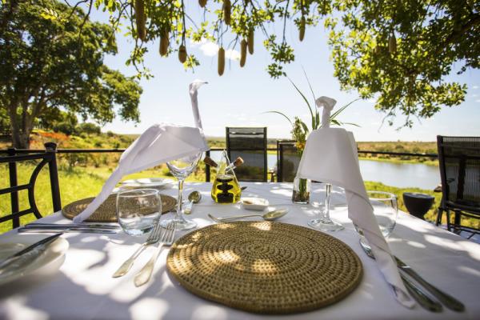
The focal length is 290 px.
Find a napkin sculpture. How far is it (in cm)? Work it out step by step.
Location: (346, 175)
Endpoints: (316, 102), (407, 306)
Size in the image = √((407 − 316)² + (306 − 102)²) = 223 px
True size ≈ 40.7 cm
Distance from the camera = focal length × true size ÷ size in the image = 290 × 40.7 ÷ 223 = 52.9 cm
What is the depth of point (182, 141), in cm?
64.8
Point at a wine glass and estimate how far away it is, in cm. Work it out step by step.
Location: (181, 175)
Endpoints: (178, 229), (185, 157)
Size in the image = √((185 − 178)² + (229 − 157)²) = 72 px
True size ≈ 17.8 cm
Distance from the camera = focal length × true size ÷ size in the image = 290 × 17.8 ÷ 72 = 71.7 cm
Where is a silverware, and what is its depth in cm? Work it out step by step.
Location: (64, 230)
Endpoints: (17, 230), (118, 230)
Size in the image = 118 − 17 = 101 px
True size ≈ 22.0 cm
Distance from the camera = focal length × true size ÷ size in the image = 290 × 22.0 ÷ 101 = 63.2 cm
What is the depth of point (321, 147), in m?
0.584
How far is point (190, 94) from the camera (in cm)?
89.6
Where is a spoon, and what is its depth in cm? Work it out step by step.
Location: (264, 216)
Endpoints: (210, 218), (287, 212)
Size in the image = √((287 − 210)² + (218 − 212)²) = 77 px
True size ≈ 19.8 cm
Distance from the camera = focal length × true size ÷ size in the image = 290 × 19.8 ÷ 77 = 74.6 cm
